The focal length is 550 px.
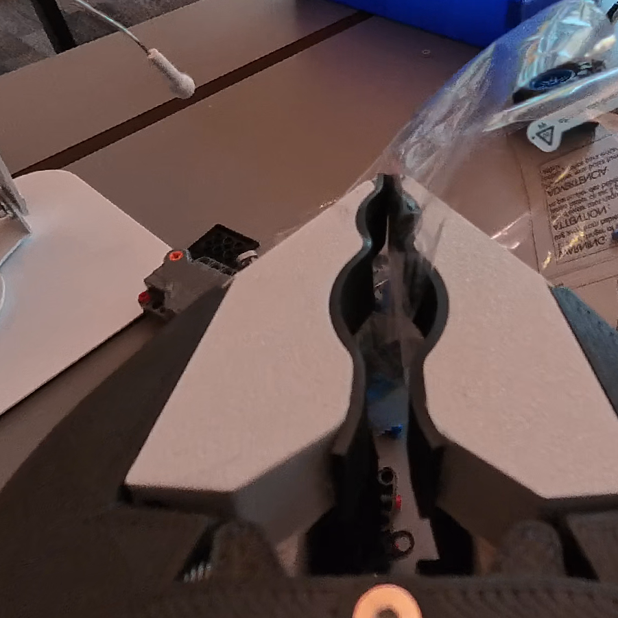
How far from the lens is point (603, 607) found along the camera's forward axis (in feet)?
0.165

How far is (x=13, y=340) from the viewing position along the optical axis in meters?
0.302

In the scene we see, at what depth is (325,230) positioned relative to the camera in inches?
4.31

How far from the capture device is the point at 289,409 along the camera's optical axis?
77 mm

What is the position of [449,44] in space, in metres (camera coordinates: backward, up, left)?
(-0.449, 0.237, -0.127)

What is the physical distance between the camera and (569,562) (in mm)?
59

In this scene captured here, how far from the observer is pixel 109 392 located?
0.273 feet

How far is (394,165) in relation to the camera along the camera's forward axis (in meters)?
0.127

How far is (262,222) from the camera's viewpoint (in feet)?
1.101

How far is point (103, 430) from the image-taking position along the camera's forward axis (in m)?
0.079
